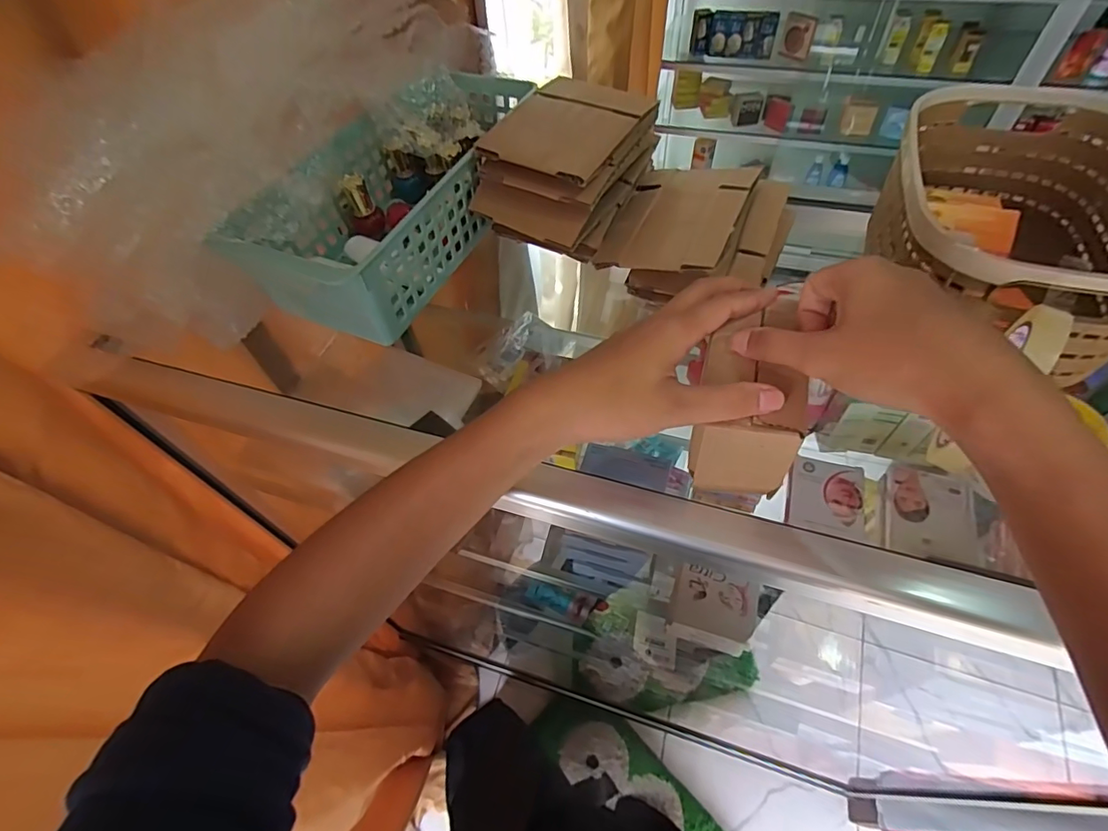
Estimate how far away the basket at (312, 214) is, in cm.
46.6
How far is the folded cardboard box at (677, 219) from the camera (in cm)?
42.6
